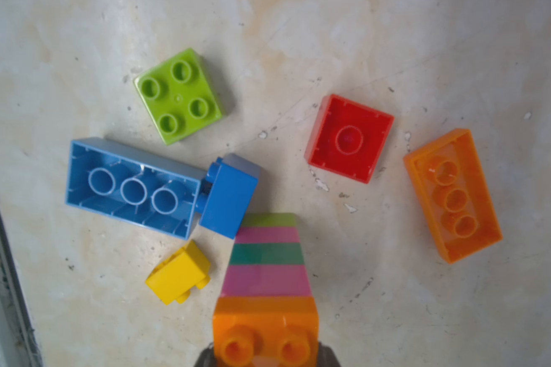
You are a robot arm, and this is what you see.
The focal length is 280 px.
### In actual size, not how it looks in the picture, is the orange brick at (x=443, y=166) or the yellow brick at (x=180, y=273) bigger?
the orange brick

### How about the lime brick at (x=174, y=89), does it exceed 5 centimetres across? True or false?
false

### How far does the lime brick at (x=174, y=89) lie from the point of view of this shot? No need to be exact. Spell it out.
thirteen centimetres

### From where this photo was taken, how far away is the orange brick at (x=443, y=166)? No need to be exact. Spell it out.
fifteen centimetres

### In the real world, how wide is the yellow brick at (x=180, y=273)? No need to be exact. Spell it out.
two centimetres

